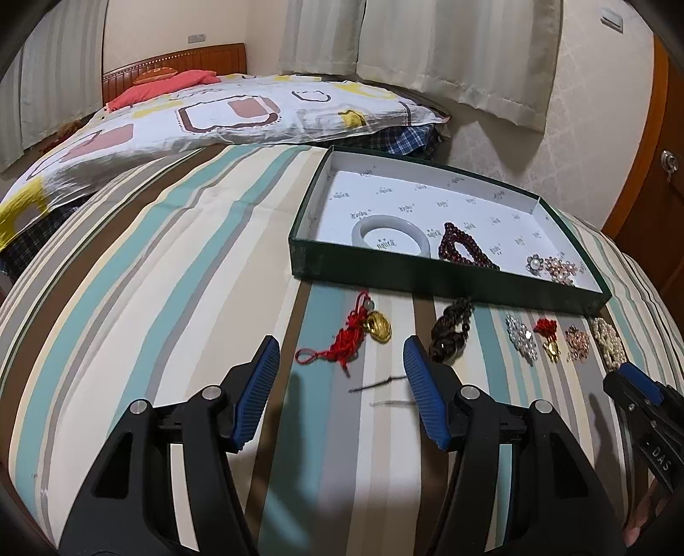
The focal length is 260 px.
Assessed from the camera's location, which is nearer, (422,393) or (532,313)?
(422,393)

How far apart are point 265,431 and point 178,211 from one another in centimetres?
23.6

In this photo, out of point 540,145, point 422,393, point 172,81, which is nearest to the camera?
point 422,393

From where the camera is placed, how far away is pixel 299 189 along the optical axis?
28.7cm

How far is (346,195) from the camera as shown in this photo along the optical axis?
0.288 m

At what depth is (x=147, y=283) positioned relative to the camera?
168 millimetres

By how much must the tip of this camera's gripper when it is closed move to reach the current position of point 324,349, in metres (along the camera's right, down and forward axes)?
(-0.011, 0.009, 0.022)

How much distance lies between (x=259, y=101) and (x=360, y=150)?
1.612 feet

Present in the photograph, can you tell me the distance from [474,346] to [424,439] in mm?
77

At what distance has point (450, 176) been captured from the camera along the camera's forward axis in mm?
324

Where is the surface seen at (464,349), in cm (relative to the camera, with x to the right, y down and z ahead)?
(8.2, 4.9, 16.0)

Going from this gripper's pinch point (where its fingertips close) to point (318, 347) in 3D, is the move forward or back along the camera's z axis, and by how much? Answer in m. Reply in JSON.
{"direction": "forward", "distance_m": 0.023}

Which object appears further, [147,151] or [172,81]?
[172,81]

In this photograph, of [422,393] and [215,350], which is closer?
[422,393]

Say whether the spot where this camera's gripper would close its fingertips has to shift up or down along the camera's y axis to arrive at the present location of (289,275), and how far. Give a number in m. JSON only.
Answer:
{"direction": "up", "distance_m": 0.035}

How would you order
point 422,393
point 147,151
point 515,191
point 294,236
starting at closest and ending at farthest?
point 422,393 → point 294,236 → point 515,191 → point 147,151

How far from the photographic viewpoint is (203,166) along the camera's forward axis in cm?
33.4

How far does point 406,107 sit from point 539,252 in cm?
74.3

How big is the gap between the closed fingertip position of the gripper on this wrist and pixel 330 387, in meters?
0.027

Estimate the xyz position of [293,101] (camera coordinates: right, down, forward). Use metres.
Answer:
(-0.139, -0.500, 0.629)

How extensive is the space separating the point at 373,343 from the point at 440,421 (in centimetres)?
9.2

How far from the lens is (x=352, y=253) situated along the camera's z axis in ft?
0.555

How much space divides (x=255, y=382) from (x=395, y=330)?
0.106m

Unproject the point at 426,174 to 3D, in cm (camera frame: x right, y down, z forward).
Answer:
(11.3, -13.7, 32.7)

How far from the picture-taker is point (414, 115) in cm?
76.8

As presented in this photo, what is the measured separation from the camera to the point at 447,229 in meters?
0.240

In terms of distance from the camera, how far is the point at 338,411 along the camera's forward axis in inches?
4.96
